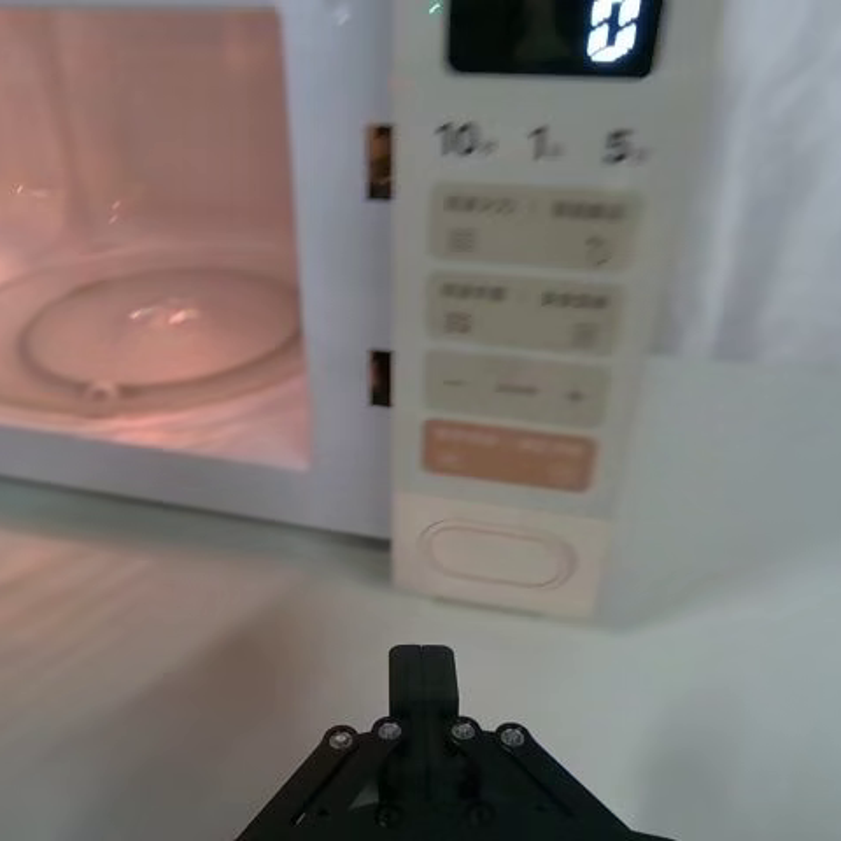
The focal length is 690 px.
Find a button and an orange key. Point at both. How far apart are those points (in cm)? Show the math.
Button: pixel (501, 554), depth ≈ 26.1 cm
Orange key: pixel (510, 459), depth ≈ 23.8 cm
Gap in the image plane ≈ 3.7 cm
Depth gap = 26.1 − 23.8 = 2.3 cm
Total distance = √(gap in the image plane² + depth gap²) = √(3.7² + 2.3²) = 4.4 cm
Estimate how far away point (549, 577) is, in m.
0.264
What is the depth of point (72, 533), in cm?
33.2
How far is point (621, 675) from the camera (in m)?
0.268
